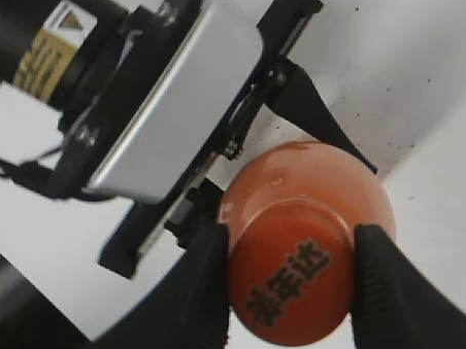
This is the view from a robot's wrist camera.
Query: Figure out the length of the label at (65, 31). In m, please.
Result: roughly 0.040 m
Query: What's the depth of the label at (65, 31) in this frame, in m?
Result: roughly 0.194 m
